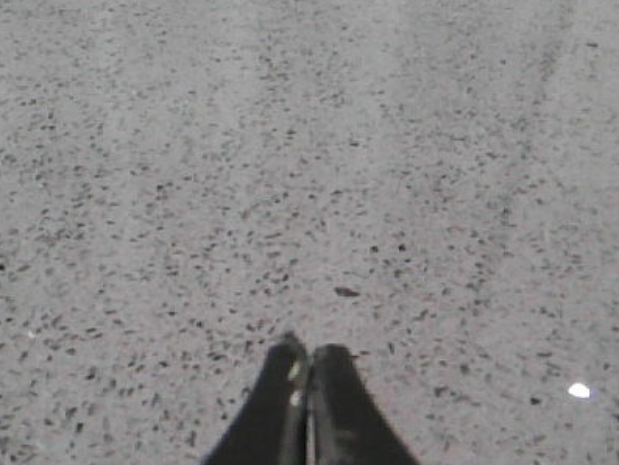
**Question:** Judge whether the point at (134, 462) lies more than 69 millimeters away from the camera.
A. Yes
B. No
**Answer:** A.

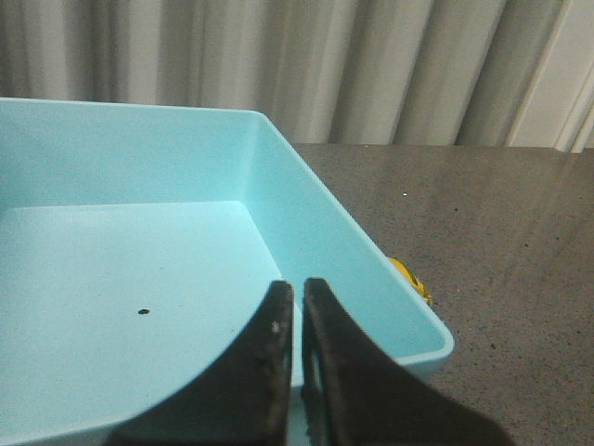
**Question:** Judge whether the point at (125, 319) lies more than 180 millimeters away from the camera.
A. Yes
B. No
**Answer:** A.

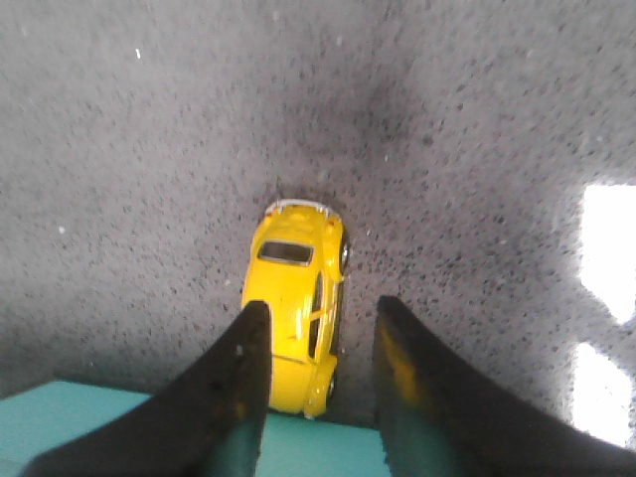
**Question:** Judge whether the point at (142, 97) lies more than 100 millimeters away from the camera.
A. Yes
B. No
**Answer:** A.

